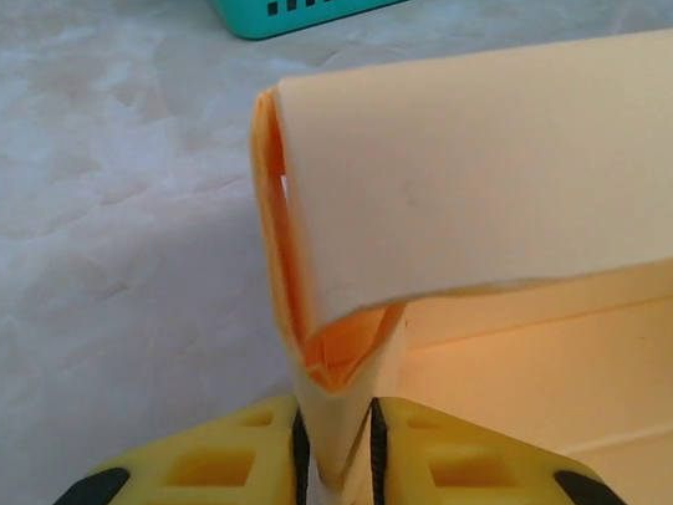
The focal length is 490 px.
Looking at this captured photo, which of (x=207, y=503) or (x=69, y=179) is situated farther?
(x=69, y=179)

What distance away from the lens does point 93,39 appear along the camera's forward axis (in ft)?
0.887

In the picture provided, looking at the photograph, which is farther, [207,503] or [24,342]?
[24,342]

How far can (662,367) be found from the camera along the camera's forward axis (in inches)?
5.54

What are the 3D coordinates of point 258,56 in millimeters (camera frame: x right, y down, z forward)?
(-41, -103, 254)

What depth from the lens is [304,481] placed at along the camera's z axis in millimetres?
87

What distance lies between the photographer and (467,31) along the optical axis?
10.39 inches

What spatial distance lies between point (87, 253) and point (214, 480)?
13.4cm

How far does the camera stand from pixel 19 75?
25.1 cm

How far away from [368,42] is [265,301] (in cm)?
16.5

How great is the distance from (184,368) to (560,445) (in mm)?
110

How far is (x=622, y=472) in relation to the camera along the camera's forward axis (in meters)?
0.126

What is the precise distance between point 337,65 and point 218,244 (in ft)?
0.402

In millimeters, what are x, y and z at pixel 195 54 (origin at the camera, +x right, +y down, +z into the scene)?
(-75, -106, 257)

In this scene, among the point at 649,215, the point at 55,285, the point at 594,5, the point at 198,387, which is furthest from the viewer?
the point at 594,5

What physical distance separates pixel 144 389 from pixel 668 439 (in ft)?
0.483

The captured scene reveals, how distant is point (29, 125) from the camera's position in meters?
0.226

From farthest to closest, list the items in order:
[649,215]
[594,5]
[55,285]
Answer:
1. [594,5]
2. [55,285]
3. [649,215]

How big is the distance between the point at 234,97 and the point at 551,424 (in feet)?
0.626

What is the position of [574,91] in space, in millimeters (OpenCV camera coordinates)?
(32, -22, 66)

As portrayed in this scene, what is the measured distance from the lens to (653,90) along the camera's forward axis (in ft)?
0.216

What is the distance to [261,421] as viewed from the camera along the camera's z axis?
0.264 ft

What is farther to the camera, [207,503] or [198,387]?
[198,387]
